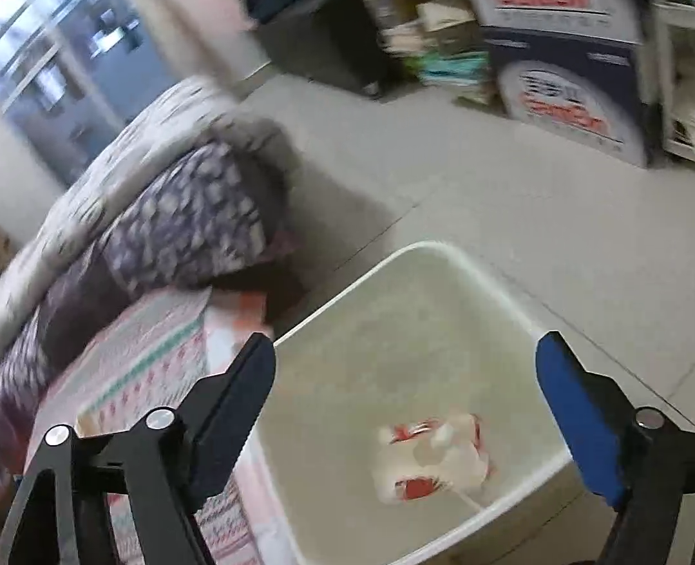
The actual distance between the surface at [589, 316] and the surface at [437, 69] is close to 0.703m.
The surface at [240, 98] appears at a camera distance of 2.298m.
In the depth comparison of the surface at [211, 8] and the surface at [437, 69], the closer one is the surface at [437, 69].
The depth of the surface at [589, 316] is 0.469m.
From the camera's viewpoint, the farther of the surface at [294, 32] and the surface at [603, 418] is the surface at [294, 32].
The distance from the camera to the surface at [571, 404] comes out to 0.084m.
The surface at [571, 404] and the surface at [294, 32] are 1.579m apart.
